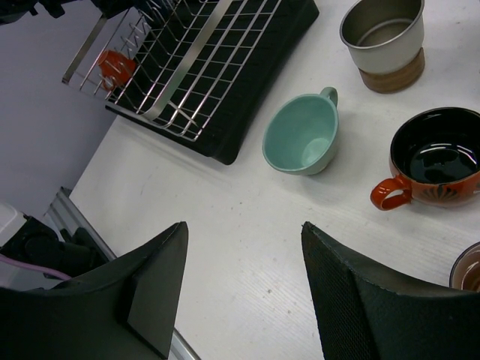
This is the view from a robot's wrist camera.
After rotating the frame by 180°, which direction from the brown cup located at (466, 270), left or right, would you look to find the small teal cup located at (301, 142)? -> Right
Trimming the picture strip by strip from its bottom, does the orange-and-black mug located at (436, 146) survive longer than the brown cup located at (466, 270)? -> Yes
Reading the image from its left edge, does the orange-and-black mug come later than the small teal cup located at (301, 142)? -> Yes
To move the orange-and-black mug closer to the middle of the picture, which way would it have to go, right or left? -> Left
In a depth image where larger numbers mean farther from the camera, which would have the smaller value, the orange-and-black mug or the brown cup located at (466, 270)? -> The brown cup
A stop to keep the brown cup located at (466, 270) from being dragged toward the gripper should go on which side of the brown cup located at (466, 270), left or right, in the camera's view? -> Left
